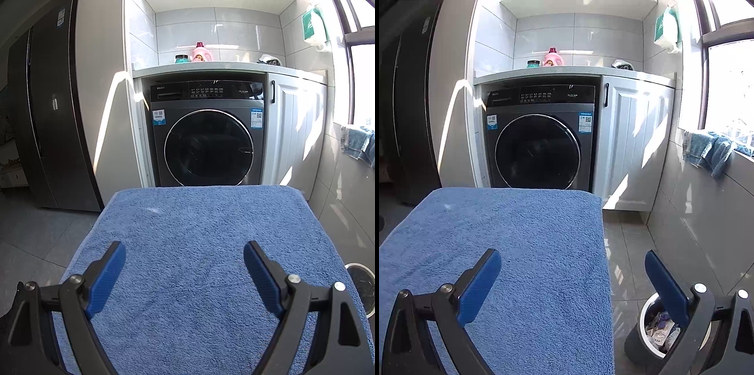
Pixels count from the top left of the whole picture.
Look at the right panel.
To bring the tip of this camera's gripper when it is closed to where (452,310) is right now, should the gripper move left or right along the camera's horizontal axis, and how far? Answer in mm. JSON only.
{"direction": "left", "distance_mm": 54}

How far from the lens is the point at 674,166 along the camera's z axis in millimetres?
803

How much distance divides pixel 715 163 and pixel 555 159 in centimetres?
74.9

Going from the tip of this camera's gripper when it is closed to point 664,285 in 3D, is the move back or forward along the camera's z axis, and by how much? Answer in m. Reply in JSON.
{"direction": "back", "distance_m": 0.052}

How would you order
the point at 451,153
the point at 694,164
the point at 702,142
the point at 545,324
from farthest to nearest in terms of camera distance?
the point at 451,153 > the point at 694,164 > the point at 702,142 > the point at 545,324

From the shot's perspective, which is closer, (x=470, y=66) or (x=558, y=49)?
(x=470, y=66)

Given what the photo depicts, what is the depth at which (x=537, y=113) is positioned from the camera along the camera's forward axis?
83.4 cm

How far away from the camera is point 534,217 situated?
0.424m

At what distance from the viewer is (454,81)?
0.707 metres

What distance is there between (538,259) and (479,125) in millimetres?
922

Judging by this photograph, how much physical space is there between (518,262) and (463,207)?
0.270 metres

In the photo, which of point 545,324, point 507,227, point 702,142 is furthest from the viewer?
point 702,142

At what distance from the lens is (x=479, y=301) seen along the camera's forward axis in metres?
0.070

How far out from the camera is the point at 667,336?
0.346 m

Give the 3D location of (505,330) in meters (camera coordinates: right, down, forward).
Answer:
(-0.089, 0.197, 0.178)

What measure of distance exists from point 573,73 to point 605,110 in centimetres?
25.9

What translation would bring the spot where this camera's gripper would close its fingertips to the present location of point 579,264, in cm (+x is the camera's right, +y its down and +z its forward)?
(1.7, 9.1, 16.9)

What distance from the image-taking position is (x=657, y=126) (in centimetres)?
83.7

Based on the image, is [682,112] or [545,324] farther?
[682,112]

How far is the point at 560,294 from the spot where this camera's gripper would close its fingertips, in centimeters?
16.6

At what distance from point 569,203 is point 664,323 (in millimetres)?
533

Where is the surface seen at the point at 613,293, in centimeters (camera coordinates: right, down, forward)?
(21.5, 48.5, 68.8)

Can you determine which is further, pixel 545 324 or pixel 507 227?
pixel 507 227

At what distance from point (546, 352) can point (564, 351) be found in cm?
2.5

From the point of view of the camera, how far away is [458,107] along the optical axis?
780 mm

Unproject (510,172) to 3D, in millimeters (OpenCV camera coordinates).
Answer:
(-323, -90, 987)

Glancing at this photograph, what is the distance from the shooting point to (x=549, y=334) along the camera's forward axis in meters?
0.178
